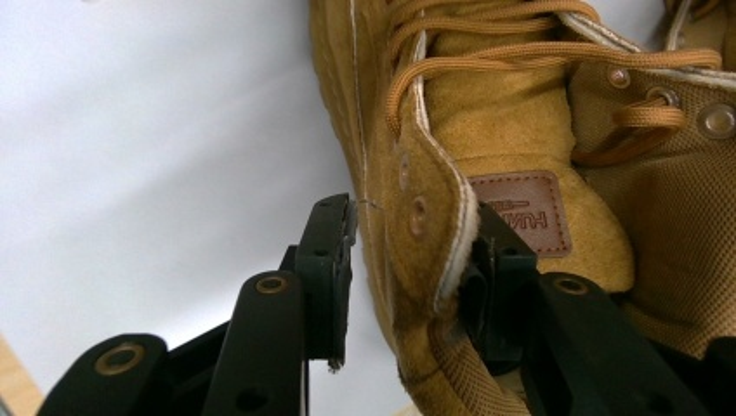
From the viewpoint of this photo, the spot at pixel (68, 292) is 21 cm away.
The direct distance between the spot at pixel (193, 78) and the spot at pixel (328, 312) works out to 18 cm.
Along the camera's viewing axis, the spot at pixel (328, 312) is 8 cm out.
In the depth comparison of the spot at pixel (179, 217) and the spot at pixel (518, 276), the closer one is the spot at pixel (518, 276).
